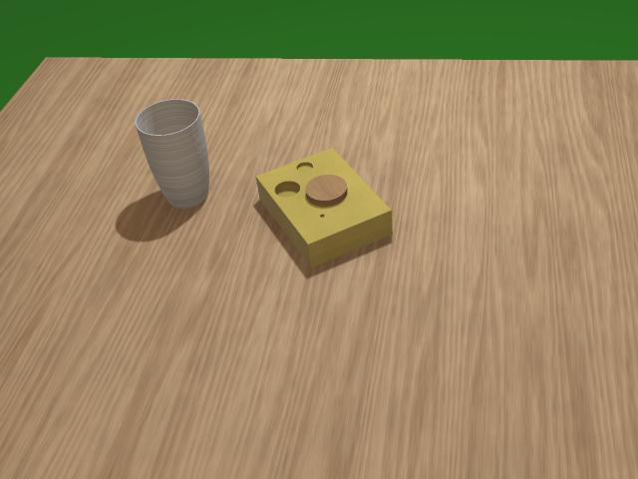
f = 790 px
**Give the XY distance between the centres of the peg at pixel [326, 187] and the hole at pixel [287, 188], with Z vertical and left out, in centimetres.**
4.8

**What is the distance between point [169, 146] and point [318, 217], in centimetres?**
18.8

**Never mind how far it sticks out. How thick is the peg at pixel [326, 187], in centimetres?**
4.8

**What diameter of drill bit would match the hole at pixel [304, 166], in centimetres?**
2.0

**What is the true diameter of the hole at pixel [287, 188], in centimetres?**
3.0

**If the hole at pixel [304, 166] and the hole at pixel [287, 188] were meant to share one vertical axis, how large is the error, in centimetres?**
4.5

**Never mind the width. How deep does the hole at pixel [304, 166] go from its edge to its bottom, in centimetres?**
0.5

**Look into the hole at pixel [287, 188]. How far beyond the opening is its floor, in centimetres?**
1.2

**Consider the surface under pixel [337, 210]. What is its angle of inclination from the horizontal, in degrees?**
1

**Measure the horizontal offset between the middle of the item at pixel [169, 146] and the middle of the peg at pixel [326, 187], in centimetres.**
18.8

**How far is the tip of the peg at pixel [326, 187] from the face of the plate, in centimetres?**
0.9

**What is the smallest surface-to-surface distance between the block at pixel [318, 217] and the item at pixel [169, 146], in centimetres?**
6.0

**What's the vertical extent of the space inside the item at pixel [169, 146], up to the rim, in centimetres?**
11.0

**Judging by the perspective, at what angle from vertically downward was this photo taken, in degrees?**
48

